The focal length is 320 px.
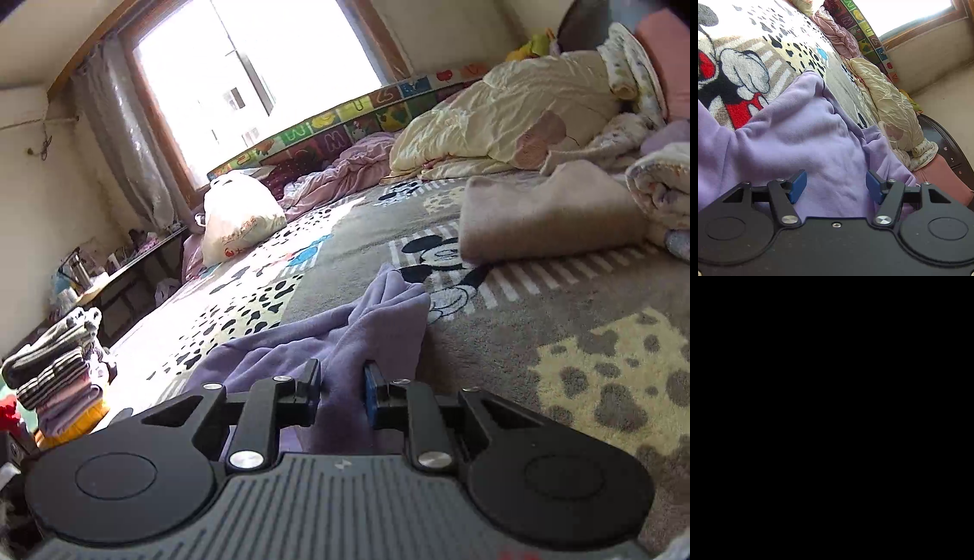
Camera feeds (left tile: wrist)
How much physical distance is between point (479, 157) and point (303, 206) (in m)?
0.77

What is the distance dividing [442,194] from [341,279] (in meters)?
0.37

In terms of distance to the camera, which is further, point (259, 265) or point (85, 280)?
point (85, 280)

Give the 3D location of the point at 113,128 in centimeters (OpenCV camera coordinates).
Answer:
(-154.5, -110.9, 156.8)

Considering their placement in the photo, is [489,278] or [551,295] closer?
[551,295]

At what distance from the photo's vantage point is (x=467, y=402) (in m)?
0.08

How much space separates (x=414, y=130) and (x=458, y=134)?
271 mm

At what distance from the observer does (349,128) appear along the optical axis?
157.3 cm

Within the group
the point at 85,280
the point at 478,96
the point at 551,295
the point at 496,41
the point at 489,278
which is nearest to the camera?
the point at 551,295

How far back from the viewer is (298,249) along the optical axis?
2.677 feet

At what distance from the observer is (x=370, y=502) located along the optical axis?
4.7cm

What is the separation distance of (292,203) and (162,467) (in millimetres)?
1391

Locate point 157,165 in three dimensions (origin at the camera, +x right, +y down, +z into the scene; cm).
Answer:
(-122.0, -84.1, 177.1)

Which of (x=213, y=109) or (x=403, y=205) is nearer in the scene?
(x=403, y=205)

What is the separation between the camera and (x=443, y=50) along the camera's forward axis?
1.30 meters

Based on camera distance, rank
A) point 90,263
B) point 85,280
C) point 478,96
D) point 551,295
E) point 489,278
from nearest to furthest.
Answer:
point 551,295 < point 489,278 < point 478,96 < point 85,280 < point 90,263

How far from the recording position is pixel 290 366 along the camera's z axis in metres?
0.30

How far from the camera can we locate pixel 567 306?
0.24 meters

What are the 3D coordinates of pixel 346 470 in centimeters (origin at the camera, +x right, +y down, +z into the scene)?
(0.1, 3.5, 5.6)

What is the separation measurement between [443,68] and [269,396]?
6.103 ft

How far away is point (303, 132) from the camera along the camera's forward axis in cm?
159.9

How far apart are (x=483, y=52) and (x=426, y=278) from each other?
1682mm

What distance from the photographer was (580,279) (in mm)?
258
